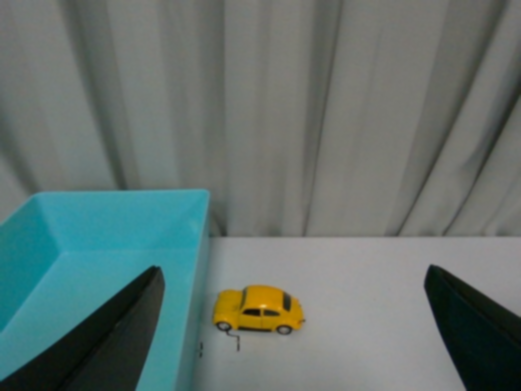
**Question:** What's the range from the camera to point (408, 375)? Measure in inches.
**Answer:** 13.5 inches.

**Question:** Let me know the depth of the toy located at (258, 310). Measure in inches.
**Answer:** 14.2 inches.

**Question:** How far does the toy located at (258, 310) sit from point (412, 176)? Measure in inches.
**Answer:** 11.7 inches.

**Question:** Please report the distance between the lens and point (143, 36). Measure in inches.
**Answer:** 13.7 inches.

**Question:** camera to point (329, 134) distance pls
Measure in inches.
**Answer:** 16.4 inches.

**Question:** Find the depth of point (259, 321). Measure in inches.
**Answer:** 14.4 inches.

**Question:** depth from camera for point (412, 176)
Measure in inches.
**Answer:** 18.7 inches.

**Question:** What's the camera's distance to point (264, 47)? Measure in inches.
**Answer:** 14.0 inches.

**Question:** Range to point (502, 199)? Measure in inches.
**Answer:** 19.4 inches.

